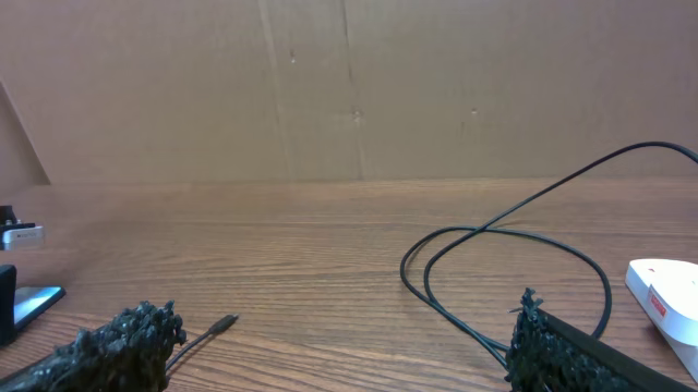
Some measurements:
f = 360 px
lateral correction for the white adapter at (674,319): right
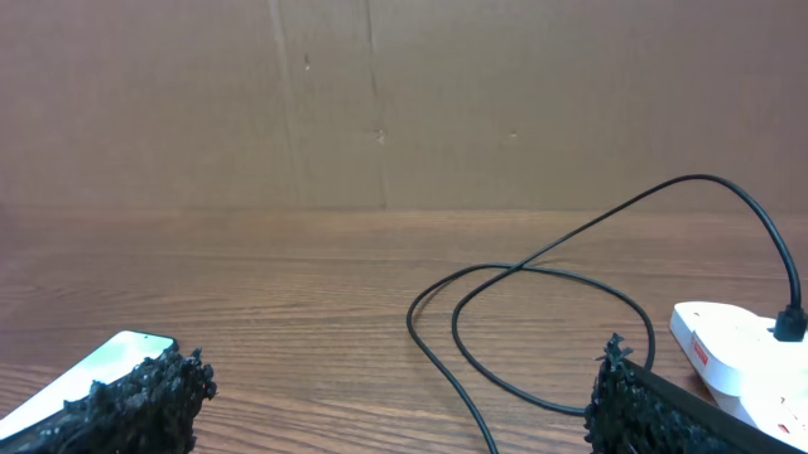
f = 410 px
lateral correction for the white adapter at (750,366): right
